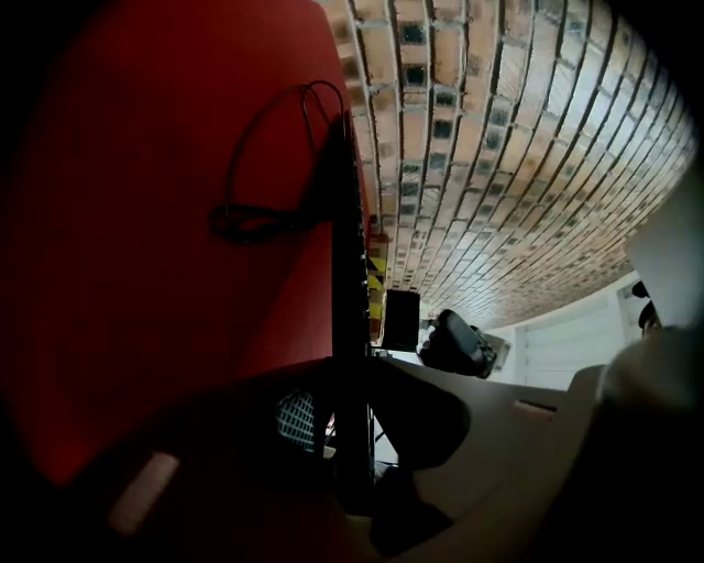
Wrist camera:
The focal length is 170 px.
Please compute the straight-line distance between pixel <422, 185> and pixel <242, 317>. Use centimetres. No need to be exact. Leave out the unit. 49
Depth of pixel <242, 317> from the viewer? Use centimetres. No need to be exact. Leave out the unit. 10
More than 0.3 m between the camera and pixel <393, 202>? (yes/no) Yes
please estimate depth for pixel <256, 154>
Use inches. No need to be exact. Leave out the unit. 4
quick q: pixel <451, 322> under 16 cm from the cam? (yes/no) No
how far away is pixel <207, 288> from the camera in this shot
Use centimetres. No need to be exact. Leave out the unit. 7
